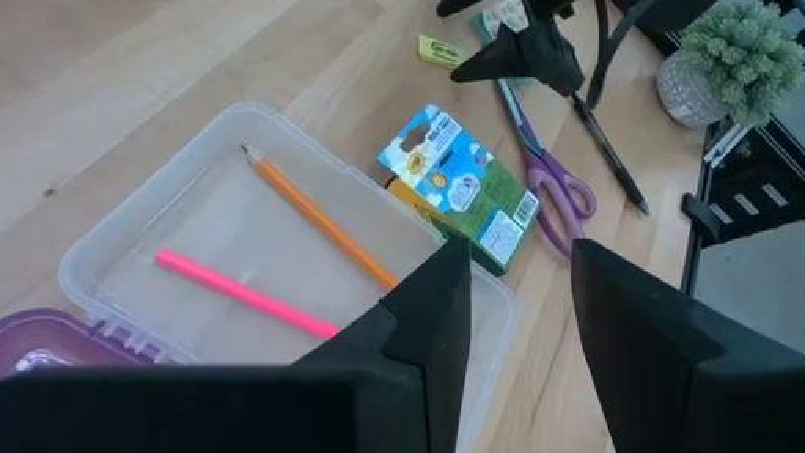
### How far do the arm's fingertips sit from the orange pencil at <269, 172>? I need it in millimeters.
237 mm

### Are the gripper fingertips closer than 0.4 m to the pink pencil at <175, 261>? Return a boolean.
True

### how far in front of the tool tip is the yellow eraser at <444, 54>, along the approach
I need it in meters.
0.338 m

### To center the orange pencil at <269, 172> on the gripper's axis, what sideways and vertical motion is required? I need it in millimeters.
Left by 135 mm, down by 47 mm

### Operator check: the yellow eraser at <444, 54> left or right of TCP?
Left

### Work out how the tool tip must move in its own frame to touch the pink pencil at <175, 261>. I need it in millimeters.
Left by 164 mm, down by 74 mm, forward by 129 mm

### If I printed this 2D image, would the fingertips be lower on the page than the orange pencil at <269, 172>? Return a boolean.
True

